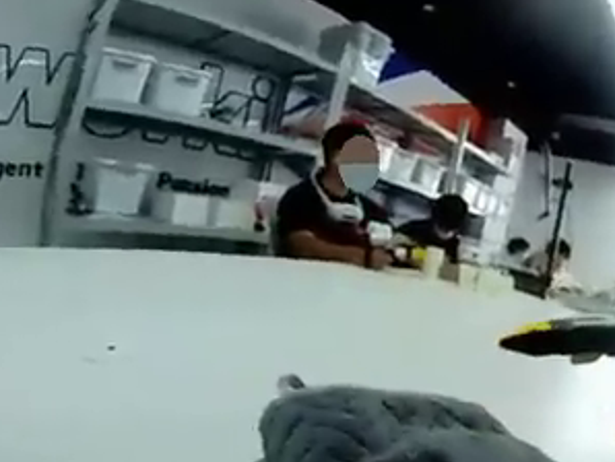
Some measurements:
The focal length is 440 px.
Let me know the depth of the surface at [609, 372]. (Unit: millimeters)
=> 689 millimeters
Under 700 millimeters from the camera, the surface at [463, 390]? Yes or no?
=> yes
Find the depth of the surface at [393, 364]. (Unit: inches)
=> 20.2 inches
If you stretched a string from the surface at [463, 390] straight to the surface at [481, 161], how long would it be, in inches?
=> 173.0 inches
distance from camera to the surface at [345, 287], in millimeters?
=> 996 millimeters
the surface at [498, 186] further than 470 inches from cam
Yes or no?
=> no
